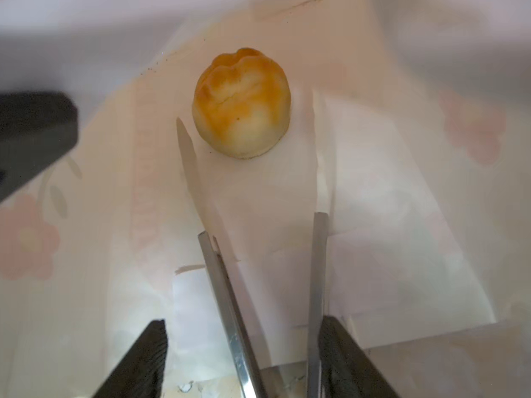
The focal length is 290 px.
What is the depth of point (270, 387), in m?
0.160
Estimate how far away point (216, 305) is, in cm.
18.5
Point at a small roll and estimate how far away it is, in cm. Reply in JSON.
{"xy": [241, 105], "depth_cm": 18.8}
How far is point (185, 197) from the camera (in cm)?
22.4
